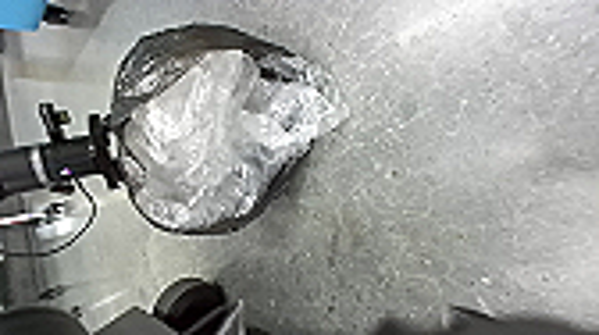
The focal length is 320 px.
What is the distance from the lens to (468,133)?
13.09 inches

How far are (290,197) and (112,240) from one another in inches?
34.45

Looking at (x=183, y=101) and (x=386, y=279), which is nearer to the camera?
(x=183, y=101)

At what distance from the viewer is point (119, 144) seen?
1.247 feet

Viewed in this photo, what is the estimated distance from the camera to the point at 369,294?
1.415ft

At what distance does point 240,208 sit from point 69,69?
1206 mm

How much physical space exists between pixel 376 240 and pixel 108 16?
3.148ft

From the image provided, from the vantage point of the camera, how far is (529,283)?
310 mm

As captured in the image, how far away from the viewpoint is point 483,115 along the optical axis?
0.323 metres

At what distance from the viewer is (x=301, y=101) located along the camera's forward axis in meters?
0.401

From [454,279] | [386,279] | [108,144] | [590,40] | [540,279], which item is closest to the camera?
[590,40]

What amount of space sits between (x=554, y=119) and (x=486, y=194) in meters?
0.089

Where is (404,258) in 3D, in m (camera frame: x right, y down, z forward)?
(0.129, 0.111, 0.392)

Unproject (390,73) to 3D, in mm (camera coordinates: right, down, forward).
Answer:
(108, -112, 381)

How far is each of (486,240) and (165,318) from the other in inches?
20.79

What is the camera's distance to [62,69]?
4.181 feet

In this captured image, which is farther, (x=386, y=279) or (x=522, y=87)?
(x=386, y=279)

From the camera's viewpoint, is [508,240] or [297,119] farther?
[297,119]

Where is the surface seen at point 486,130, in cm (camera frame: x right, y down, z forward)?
(18.8, -3.7, 32.2)

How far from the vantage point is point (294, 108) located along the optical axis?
40.1 cm

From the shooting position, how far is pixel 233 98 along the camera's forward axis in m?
0.355

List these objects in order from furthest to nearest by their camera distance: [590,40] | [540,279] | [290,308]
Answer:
[290,308]
[540,279]
[590,40]

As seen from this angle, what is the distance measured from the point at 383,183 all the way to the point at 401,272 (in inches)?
4.41
